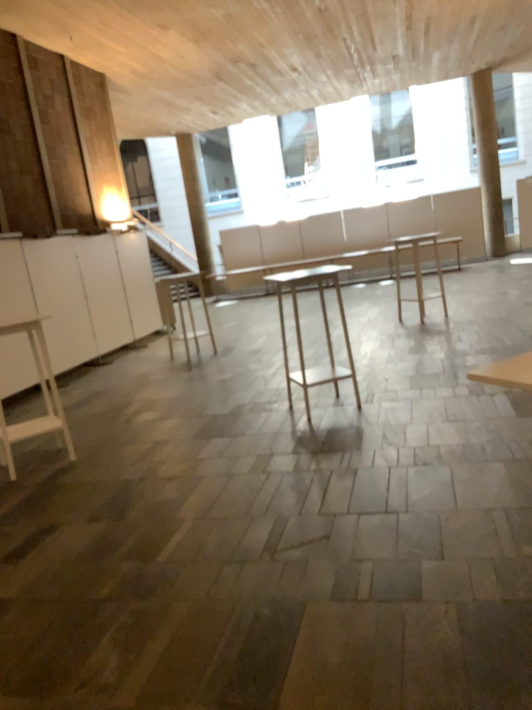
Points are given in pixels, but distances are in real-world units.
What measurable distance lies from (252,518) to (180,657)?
1118 mm

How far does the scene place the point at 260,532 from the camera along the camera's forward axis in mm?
3184

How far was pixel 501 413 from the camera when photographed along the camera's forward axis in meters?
4.39

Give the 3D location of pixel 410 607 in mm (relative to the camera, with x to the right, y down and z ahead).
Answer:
(578, 1034, 2371)

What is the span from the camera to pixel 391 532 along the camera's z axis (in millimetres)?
2982

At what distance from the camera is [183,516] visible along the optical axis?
3.52 metres

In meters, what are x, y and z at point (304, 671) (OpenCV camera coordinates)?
(0.14, 1.15, 2.12)

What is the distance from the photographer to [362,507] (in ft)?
10.8

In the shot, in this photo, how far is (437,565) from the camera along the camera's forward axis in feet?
8.64

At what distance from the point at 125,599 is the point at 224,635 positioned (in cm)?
62

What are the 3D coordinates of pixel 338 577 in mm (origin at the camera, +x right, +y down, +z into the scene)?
(327, 1022, 2656)

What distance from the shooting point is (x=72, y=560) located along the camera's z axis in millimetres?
3201

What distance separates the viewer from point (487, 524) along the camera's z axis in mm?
2920

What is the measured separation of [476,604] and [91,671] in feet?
4.98

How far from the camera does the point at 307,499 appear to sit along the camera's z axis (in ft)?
11.5

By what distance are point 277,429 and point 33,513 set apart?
6.20ft
